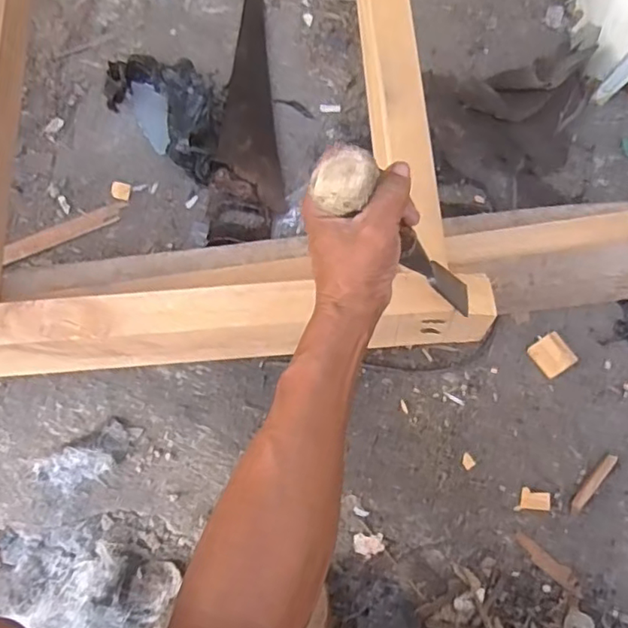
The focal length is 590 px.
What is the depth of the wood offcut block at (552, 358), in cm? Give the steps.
Opposite edges: (538, 337), (566, 371)
Actual size ≈ 5.6 cm
Size in pixels = √((566 − 538)² + (371 − 337)²) = 44 px
Distance from the camera = focal length × actual size ÷ size in pixels = 590 × 5.6 ÷ 44 = 75.1 cm
